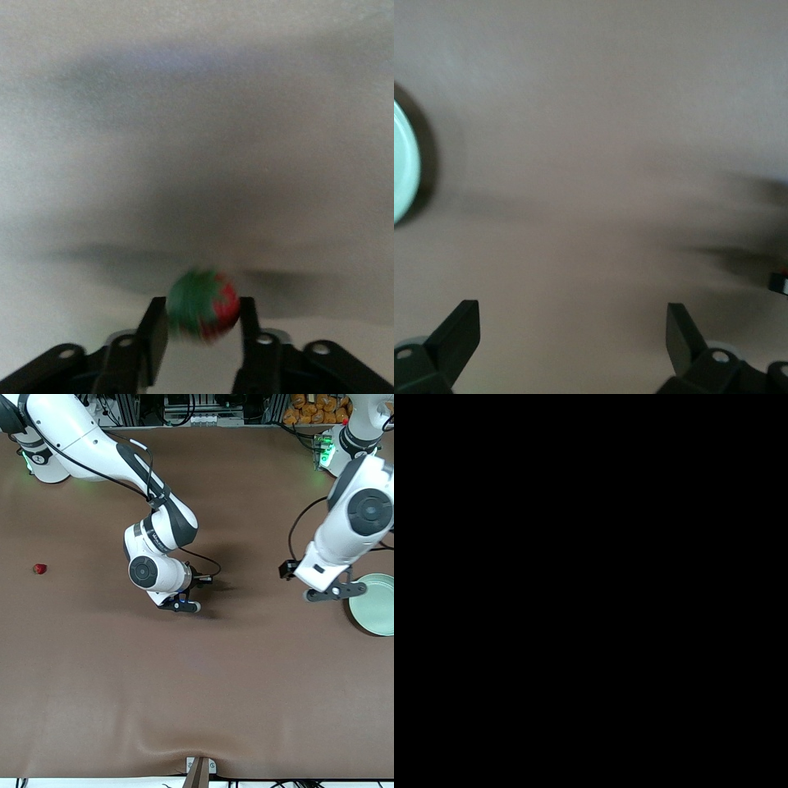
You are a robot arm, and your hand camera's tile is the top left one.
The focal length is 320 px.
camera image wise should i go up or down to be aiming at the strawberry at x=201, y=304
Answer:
up
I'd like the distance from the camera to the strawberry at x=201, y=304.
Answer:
5.4 inches
